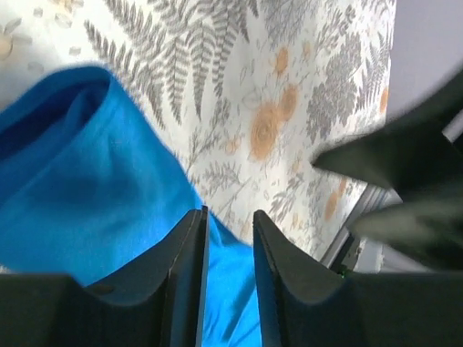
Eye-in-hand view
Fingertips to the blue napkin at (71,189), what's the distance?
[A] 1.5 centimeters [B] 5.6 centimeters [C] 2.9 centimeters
B

